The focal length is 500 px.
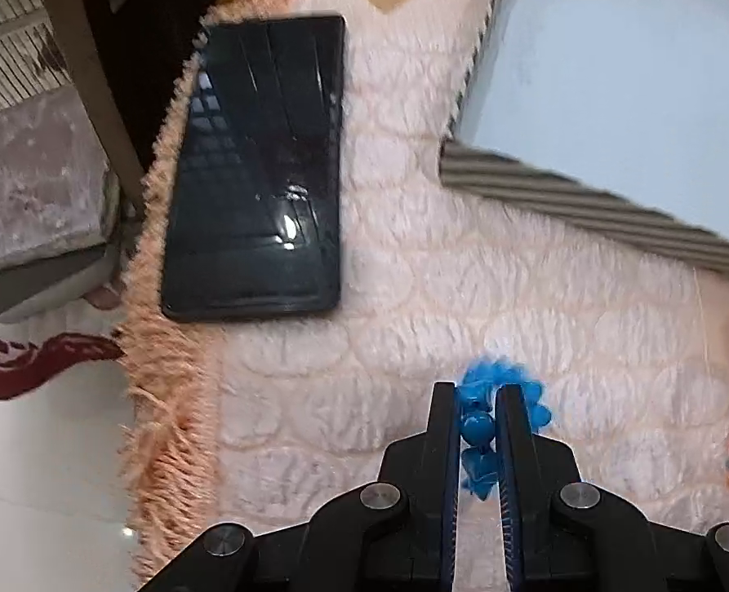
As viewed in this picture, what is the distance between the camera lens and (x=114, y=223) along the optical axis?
55.2 centimetres

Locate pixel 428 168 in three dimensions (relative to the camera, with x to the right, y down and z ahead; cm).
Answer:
(2.6, -5.5, 21.1)

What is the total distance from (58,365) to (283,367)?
703mm

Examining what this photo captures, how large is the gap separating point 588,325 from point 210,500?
0.163 meters

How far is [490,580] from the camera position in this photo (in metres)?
0.161

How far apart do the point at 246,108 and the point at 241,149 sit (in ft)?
0.074

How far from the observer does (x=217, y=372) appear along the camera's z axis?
18.8cm

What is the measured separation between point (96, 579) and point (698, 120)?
1.271m

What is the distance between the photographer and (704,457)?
16.5cm

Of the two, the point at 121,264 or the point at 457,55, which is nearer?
the point at 457,55

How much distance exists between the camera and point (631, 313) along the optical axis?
185mm

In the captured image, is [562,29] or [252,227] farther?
[562,29]

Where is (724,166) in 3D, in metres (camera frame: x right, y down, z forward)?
(0.180, -0.067, 0.202)

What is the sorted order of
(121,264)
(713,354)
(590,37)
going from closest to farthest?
1. (713,354)
2. (590,37)
3. (121,264)

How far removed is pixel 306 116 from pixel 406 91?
50 mm

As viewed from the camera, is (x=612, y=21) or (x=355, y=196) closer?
(x=355, y=196)

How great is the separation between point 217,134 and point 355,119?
0.209ft

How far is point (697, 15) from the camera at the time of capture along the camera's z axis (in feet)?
0.774

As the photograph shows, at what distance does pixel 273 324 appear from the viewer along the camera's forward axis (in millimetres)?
193

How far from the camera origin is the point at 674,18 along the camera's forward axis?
23.6 cm

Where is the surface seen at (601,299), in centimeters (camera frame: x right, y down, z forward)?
(9.6, 0.2, 18.9)

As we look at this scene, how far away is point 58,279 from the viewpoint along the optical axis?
0.556 metres

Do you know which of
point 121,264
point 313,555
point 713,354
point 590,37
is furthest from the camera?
point 121,264
